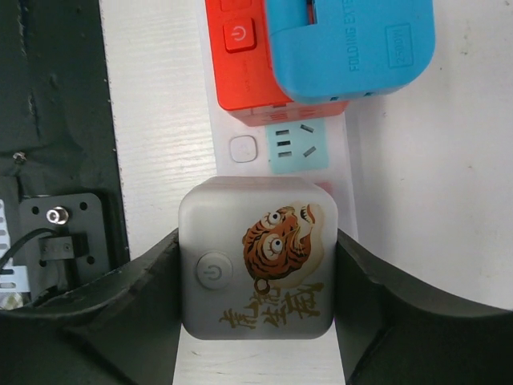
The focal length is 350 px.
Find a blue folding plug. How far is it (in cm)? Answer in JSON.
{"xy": [348, 56], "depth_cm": 12.2}
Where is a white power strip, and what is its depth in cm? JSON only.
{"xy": [298, 148], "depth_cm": 20.7}
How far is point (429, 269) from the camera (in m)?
0.22
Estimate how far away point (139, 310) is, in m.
0.09
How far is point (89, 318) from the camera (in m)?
0.06
